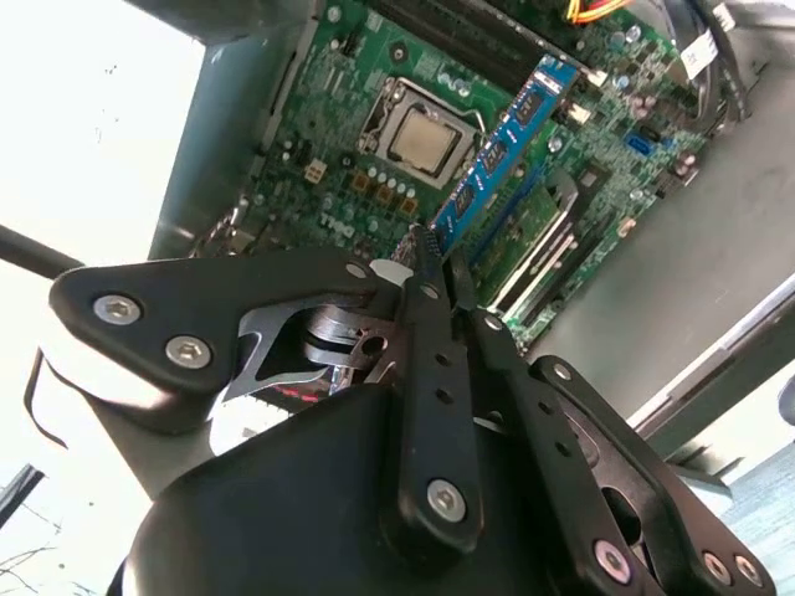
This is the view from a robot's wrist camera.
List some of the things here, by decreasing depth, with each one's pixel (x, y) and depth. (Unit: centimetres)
1. green expansion card: [379, 122], 31.5 cm
2. black cable: [727, 57], 23.3 cm
3. black cable: [685, 27], 21.7 cm

